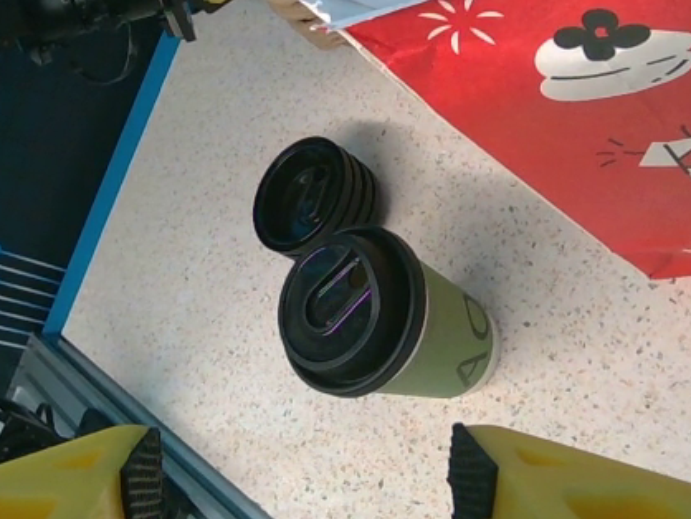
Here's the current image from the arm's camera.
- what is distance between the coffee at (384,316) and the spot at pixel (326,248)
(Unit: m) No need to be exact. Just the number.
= 0.05
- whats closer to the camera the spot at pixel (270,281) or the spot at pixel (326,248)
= spot at pixel (326,248)
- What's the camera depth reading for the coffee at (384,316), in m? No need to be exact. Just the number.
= 0.31
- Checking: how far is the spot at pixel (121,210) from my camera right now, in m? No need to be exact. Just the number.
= 0.76
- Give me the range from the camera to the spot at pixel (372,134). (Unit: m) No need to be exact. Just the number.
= 0.51
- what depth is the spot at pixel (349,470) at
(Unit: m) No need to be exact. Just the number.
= 0.44
